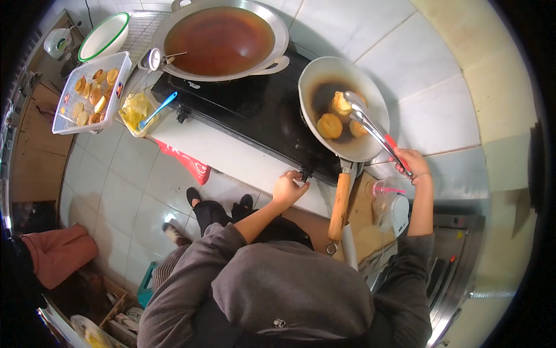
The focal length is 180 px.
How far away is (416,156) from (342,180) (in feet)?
0.652

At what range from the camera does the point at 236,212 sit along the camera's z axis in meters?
1.148

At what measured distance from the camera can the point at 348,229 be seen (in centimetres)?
56.1

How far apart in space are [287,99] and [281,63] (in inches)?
7.77

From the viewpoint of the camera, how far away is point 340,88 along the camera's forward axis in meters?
0.477

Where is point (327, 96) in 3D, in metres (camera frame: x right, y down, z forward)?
(0.165, -0.213, 0.471)

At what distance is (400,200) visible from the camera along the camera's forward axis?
2.069 ft

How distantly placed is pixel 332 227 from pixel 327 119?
264 mm

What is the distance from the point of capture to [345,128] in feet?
1.595

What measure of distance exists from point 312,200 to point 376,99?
1.292 ft

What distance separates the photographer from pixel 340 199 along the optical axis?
36.3cm

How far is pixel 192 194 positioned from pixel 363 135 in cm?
107.5

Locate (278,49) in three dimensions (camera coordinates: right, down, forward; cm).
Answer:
(1.9, -29.9, 37.2)

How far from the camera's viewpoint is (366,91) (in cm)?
47.2

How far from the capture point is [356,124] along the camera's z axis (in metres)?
0.458

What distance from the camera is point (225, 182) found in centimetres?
119.4

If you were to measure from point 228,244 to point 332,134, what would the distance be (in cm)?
35.9

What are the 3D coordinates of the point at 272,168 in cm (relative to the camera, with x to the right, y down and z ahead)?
(0.4, -0.3, 54.2)
